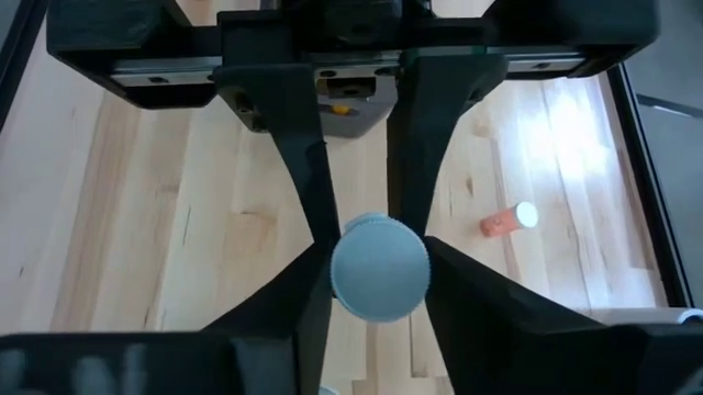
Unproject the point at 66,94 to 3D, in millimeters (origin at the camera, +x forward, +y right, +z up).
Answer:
(314, -252, 89)

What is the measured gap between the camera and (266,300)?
6.6 centimetres

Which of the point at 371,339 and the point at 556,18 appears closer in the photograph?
the point at 556,18

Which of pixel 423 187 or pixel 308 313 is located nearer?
pixel 308 313

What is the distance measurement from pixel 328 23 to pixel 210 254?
0.25m

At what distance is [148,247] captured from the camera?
29.5 centimetres

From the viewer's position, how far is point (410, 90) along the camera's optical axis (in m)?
0.12

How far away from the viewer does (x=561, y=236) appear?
43.0 cm

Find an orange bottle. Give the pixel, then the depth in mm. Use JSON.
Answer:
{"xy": [505, 223], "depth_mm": 362}

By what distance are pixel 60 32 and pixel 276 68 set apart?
0.06m

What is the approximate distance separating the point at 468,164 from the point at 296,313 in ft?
1.29

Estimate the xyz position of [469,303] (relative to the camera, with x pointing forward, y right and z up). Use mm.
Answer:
(75, 25, -23)

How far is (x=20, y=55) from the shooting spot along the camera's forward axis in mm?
311

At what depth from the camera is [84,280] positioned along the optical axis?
27.4 cm

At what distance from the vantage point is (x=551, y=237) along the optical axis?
16.71 inches

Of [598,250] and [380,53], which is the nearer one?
[380,53]

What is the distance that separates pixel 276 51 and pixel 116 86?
61 millimetres

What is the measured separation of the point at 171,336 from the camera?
34mm
